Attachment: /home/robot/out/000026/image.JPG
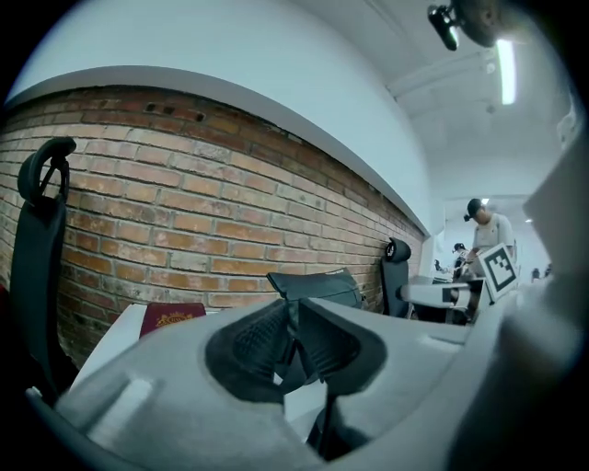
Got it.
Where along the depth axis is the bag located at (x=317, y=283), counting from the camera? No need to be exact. 31 centimeters
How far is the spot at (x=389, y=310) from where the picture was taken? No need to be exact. 71 centimeters
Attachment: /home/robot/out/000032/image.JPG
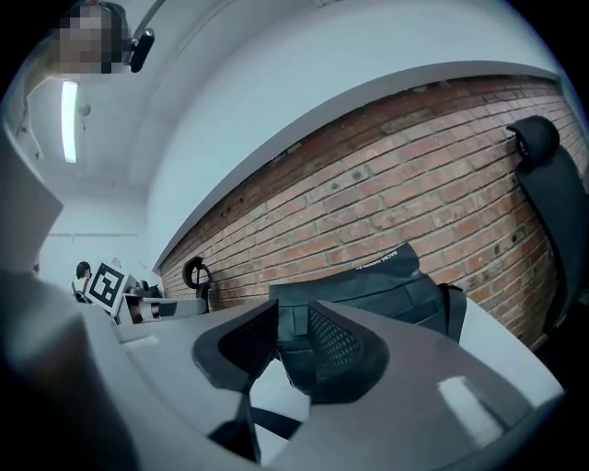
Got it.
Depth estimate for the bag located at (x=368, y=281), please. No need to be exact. 22 centimeters
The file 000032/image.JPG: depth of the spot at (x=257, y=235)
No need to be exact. 64 centimeters
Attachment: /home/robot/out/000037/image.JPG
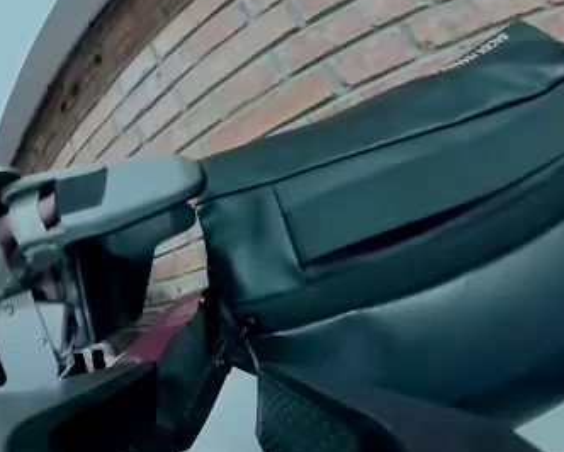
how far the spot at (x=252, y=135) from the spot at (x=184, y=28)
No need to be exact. 25 centimeters
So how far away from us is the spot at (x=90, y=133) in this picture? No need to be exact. 50 centimeters
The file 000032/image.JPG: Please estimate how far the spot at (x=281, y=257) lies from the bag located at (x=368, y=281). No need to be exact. 41 centimeters
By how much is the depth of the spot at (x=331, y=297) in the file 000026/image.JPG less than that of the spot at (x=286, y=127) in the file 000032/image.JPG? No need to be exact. 11 centimeters
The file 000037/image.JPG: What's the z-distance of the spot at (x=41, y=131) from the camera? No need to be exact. 55 centimeters
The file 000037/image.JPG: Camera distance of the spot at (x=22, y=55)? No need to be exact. 32 centimeters
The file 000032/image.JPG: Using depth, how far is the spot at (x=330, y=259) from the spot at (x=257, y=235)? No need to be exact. 35 centimeters
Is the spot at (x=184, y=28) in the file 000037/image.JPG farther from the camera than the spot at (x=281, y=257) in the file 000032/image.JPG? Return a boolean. false
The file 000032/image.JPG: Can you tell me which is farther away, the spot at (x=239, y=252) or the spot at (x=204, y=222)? the spot at (x=204, y=222)
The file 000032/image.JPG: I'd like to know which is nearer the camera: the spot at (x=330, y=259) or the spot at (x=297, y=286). the spot at (x=297, y=286)
